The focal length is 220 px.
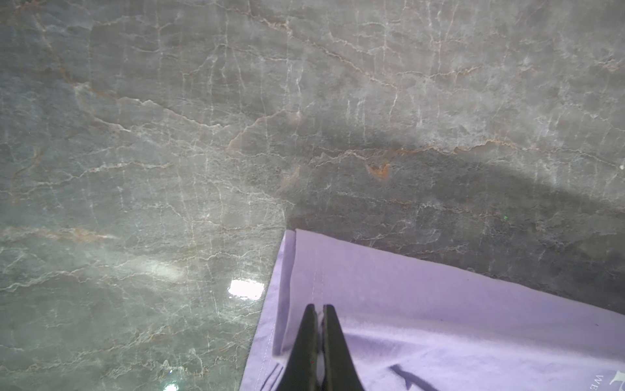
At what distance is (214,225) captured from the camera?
180 mm

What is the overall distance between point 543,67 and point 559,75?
18 millimetres

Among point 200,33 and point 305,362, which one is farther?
point 200,33

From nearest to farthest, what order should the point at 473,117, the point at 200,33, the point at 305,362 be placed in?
the point at 305,362 < the point at 200,33 < the point at 473,117

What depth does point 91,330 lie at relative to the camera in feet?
0.61

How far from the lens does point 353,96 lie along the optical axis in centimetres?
17.4

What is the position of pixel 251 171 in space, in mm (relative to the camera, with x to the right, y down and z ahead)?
(-53, -17, 176)

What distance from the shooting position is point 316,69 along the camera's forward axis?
0.552ft

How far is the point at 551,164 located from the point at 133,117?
35.9cm

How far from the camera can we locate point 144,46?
0.15m

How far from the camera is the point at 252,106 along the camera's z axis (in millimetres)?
168

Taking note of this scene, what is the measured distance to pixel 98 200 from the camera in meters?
0.17

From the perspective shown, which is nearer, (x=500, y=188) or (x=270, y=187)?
(x=270, y=187)

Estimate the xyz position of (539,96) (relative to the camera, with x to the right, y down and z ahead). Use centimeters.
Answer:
(19.7, -8.0, 19.2)

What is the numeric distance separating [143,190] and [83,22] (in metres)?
0.11

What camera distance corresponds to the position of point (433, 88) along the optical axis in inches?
7.10

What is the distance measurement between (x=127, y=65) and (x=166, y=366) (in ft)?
0.78
